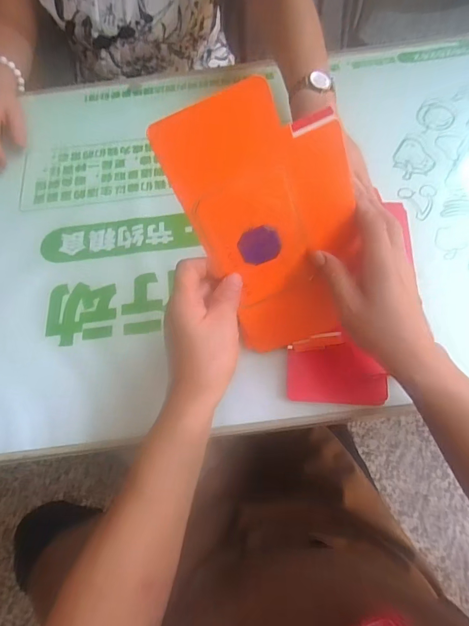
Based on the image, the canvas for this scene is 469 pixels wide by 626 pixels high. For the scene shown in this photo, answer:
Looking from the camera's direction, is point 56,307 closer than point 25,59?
Yes

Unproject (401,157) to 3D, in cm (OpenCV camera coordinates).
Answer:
(23.5, -21.9, 54.0)

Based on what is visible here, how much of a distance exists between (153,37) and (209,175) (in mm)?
504

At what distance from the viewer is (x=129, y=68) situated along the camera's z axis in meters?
0.695

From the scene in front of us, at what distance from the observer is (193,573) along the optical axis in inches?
15.28

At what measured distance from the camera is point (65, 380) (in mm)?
438

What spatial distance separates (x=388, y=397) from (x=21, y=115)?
0.644 m

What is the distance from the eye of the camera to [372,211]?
339 millimetres

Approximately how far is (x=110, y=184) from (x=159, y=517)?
0.442 metres

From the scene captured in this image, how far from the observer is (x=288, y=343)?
43.6 cm

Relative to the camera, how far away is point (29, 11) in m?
0.638

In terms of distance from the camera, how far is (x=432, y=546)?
38.03 inches

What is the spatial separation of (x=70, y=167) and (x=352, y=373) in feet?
1.605

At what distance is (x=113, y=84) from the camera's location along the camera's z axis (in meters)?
0.635

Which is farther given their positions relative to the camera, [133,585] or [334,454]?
[334,454]

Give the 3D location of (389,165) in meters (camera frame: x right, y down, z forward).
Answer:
(0.218, -0.207, 0.538)

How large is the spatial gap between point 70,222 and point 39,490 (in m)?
0.867

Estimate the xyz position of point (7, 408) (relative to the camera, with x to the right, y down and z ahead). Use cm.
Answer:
(-25.1, 10.5, 42.3)

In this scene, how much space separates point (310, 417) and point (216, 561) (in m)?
0.183

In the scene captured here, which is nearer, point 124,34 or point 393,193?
point 393,193

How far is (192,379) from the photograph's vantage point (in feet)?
1.052

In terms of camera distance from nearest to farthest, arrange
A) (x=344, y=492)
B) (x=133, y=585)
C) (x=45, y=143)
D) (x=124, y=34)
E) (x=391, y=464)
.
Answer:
(x=133, y=585) → (x=344, y=492) → (x=45, y=143) → (x=124, y=34) → (x=391, y=464)

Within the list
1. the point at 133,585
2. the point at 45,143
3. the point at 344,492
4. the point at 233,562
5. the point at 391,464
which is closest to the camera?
the point at 133,585
